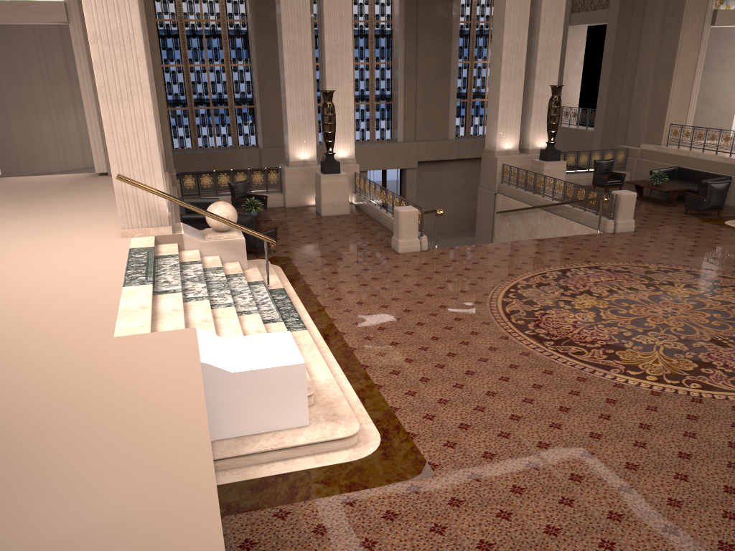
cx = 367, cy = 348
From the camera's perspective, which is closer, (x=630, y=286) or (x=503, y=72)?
(x=630, y=286)

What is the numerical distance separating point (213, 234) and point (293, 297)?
1.65 m

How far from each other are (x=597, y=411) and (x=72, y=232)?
8.11 meters

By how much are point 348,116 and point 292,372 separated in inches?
470

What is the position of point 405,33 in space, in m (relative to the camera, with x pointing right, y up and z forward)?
(1.32, 11.00, 22.10)

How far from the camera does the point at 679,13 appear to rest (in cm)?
1696

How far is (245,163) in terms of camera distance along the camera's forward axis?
72.0ft

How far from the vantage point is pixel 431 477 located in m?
5.53

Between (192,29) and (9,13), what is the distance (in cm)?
848

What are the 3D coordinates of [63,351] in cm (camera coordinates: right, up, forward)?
(-274, -3, 571)

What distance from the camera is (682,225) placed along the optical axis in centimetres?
1392

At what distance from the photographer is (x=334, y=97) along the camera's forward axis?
51.8 ft

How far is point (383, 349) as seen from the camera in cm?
803

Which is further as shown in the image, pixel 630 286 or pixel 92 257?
pixel 630 286

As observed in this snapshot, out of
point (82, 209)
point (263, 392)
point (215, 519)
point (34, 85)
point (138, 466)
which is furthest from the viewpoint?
point (34, 85)

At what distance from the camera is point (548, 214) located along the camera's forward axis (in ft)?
50.4

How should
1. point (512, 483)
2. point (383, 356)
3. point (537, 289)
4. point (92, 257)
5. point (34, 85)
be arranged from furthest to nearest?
point (34, 85), point (537, 289), point (92, 257), point (383, 356), point (512, 483)

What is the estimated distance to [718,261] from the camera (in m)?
11.4

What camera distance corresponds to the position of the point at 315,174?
15412 mm

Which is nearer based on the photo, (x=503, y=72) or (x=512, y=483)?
(x=512, y=483)

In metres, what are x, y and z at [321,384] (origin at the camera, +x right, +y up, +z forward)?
(-0.49, -0.40, 6.84)

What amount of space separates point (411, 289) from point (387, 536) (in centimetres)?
586

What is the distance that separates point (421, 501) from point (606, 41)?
771 inches
